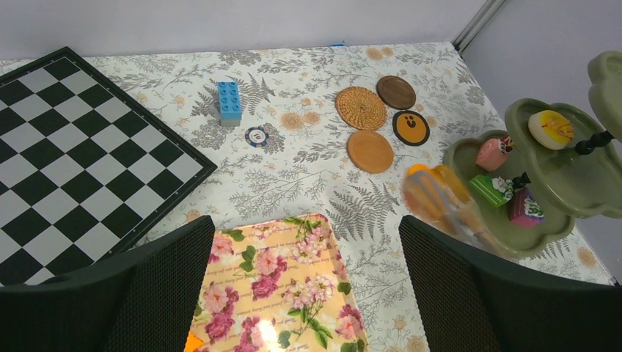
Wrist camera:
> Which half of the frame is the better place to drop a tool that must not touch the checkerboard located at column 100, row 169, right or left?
Right
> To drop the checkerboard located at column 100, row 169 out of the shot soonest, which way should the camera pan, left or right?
Right
